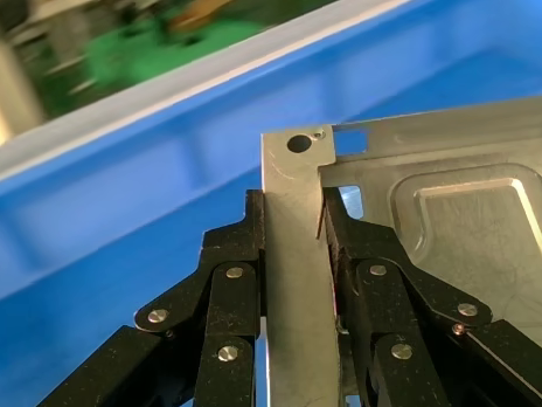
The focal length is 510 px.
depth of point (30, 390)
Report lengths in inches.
9.9 inches.

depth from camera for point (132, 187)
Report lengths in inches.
12.2 inches.

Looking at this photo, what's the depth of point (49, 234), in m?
0.295 meters.

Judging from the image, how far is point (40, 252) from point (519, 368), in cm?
27.3 centimeters.

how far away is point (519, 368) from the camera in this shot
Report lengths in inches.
3.6 inches.

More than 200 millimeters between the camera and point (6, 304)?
Yep.

